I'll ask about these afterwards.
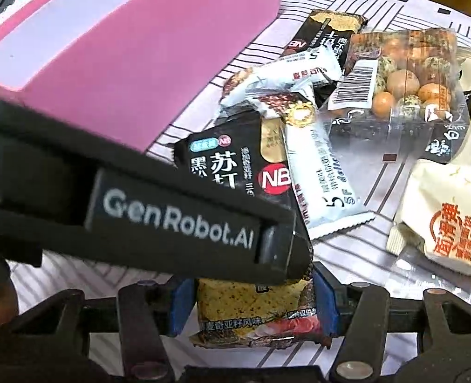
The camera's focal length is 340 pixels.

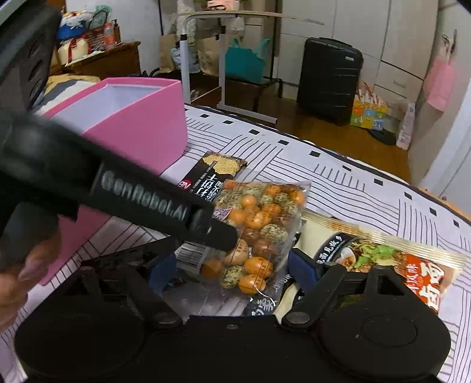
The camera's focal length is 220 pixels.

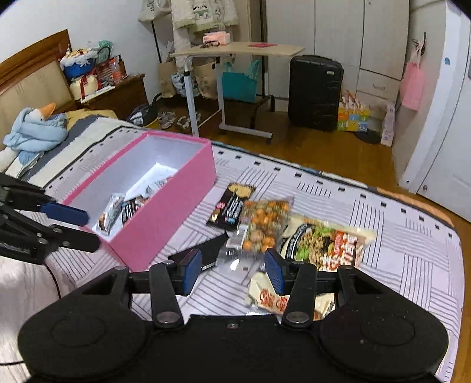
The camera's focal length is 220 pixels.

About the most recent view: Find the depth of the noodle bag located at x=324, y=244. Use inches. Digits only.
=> 11.2
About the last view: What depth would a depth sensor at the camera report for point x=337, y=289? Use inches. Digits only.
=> 3.1
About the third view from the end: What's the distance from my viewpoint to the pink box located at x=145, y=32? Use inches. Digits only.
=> 8.5
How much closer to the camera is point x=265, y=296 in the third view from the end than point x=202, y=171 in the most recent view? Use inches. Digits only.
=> 12.5
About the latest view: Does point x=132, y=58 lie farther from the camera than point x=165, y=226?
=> yes
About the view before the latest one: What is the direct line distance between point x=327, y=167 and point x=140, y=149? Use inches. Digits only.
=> 10.2
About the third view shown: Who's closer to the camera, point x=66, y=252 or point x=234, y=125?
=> point x=66, y=252
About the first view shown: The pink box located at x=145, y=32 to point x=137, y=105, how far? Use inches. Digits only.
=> 2.1
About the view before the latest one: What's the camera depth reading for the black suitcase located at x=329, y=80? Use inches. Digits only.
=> 44.6
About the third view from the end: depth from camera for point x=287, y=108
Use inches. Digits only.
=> 8.1
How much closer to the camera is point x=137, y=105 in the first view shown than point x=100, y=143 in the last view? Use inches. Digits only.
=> 19.3
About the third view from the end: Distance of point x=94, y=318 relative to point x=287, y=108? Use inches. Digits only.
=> 6.4
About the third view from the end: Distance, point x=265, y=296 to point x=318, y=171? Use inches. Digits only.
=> 3.6
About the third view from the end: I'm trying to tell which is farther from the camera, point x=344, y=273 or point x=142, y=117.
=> point x=142, y=117
